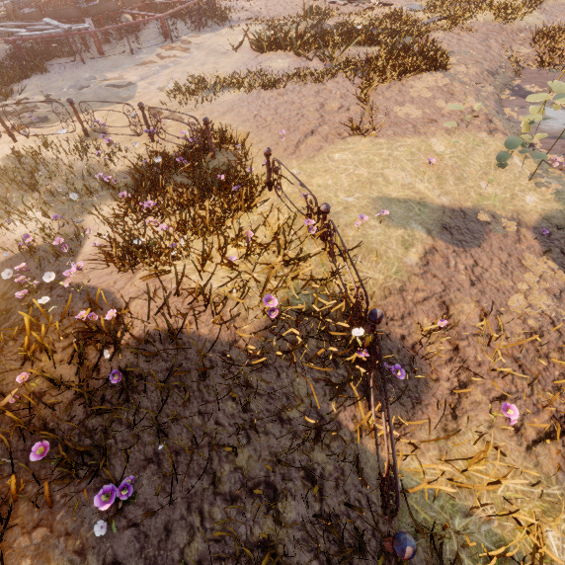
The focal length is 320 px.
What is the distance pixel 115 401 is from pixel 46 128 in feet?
30.7

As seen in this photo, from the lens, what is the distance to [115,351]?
3890 millimetres

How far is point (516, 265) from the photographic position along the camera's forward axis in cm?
562

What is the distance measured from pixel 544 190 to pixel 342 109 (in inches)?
210

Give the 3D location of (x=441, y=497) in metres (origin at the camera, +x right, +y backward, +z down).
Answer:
(1.57, -3.16, 2.13)

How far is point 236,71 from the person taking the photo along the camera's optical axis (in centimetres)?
1131

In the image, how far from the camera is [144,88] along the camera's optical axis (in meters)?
10.8

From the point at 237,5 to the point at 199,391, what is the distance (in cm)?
2213

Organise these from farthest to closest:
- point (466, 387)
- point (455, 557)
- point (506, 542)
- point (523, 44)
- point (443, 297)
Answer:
point (523, 44)
point (443, 297)
point (466, 387)
point (506, 542)
point (455, 557)

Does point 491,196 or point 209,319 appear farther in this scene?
point 491,196

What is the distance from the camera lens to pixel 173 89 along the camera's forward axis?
1018 centimetres

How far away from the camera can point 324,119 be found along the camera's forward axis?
8623 millimetres

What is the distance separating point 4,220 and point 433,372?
8963 mm

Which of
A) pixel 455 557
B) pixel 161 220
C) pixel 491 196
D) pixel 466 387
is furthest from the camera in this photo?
pixel 491 196

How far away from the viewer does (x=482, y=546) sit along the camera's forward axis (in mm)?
2942

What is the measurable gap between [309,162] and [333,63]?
578 centimetres

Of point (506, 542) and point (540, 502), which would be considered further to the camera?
point (540, 502)

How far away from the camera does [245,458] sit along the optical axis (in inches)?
124

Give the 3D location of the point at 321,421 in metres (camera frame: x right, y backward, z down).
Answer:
(0.42, -3.43, 1.50)

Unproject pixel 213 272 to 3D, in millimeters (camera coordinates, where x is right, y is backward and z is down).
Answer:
(-926, -4239, -140)

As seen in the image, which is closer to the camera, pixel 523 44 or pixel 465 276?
pixel 465 276

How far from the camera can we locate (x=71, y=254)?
6166mm

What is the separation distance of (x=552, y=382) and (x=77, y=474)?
5.88 metres
